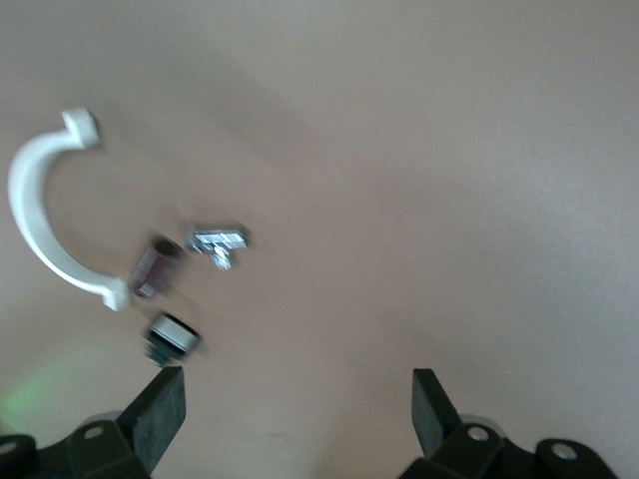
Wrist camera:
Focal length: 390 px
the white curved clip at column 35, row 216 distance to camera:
40.0 cm
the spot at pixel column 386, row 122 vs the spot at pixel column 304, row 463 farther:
the spot at pixel column 304, row 463
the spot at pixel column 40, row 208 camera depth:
40.4 cm
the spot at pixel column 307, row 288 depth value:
39.3 cm
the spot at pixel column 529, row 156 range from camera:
31.7 cm
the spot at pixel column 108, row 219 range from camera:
39.8 cm
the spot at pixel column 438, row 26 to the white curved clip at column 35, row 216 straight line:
42.5 cm
